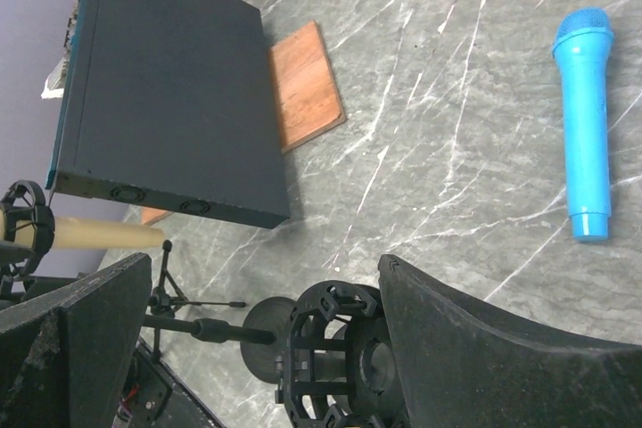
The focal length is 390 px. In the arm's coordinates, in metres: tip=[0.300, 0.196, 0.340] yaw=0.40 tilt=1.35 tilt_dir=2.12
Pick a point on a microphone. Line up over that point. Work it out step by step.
Microphone: pixel (581, 45)
Where the gripper would land: (456, 342)
Gap right in the picture ~ 0.175 m
Gap up in the picture ~ 0.263 m
Picture right, in the arm's axes = (cos(yaw), sin(yaw)) = (cos(0.40), sin(0.40)) = (0.921, 0.389)
Picture up, in the arm's axes = (-sin(yaw), cos(yaw)) = (-0.389, 0.921)
Move = gap right * picture right + gap up * picture up = 0.175 * (0.921, 0.389) + 0.263 * (-0.389, 0.921) = (0.059, 0.310) m
Target = tip + move = (0.300, 0.196) + (0.059, 0.310) = (0.359, 0.506) m
Distance to move = sqrt(0.059**2 + 0.310**2) = 0.316 m
Lined up to begin with (within 0.02 m)? 0.316 >= 0.02, so no
